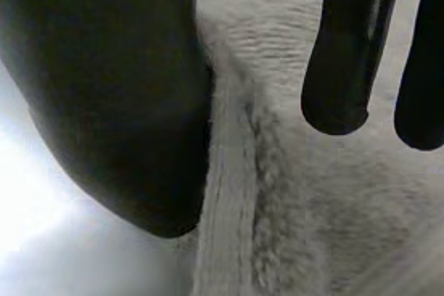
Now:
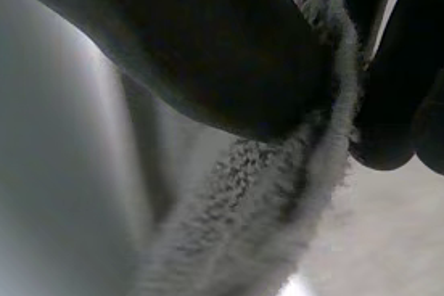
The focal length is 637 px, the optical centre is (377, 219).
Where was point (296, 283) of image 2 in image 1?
out of view
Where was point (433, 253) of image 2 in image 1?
out of view
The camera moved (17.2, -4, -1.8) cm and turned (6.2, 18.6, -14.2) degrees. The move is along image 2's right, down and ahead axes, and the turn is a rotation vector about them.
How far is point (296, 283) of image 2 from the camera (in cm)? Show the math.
Match in image 1: out of view, so can't triangulate
Depth ≈ 65.4 cm
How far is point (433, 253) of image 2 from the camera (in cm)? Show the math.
Match in image 1: out of view, so can't triangulate
Depth ≈ 62.1 cm
